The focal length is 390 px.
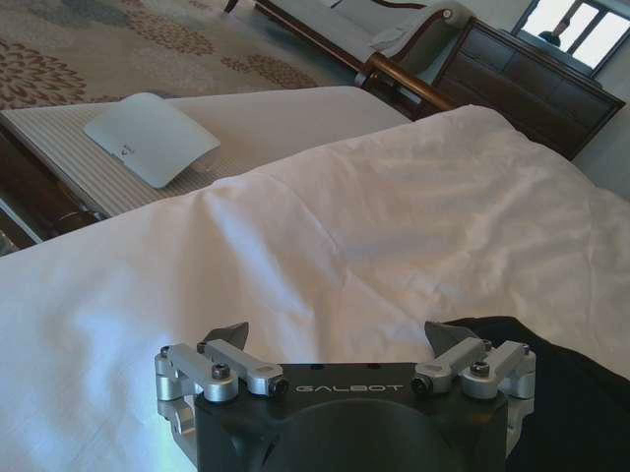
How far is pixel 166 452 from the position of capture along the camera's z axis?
0.222 meters

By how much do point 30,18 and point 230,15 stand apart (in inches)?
70.58

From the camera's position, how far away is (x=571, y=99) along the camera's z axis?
8.339 feet

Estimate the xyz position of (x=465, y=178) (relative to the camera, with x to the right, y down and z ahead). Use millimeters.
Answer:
(302, -127, 794)

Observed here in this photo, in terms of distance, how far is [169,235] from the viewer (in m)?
0.320

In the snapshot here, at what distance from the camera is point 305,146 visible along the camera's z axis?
40.38 inches

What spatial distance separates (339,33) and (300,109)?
6.724 feet

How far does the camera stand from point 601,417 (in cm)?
34.8

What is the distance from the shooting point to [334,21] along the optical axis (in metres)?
3.050

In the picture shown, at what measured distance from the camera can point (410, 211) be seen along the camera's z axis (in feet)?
1.877

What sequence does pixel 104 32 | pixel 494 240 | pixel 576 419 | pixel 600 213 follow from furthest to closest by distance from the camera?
pixel 104 32, pixel 600 213, pixel 494 240, pixel 576 419

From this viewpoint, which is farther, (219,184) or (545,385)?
(219,184)

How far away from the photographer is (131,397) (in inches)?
9.14

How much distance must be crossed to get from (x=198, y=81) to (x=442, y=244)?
1970 millimetres

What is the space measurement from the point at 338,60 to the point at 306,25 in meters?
0.366

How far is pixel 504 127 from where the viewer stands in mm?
1383

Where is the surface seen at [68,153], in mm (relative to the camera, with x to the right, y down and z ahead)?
(-409, -143, 633)

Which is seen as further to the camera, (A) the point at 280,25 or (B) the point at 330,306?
(A) the point at 280,25

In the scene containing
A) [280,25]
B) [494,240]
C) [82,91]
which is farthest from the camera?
[280,25]

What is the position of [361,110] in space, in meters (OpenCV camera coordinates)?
(0.165, -0.486, 1.450)

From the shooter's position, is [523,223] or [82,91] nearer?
[523,223]

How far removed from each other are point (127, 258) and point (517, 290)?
492 mm

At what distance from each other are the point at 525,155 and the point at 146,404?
4.126 ft
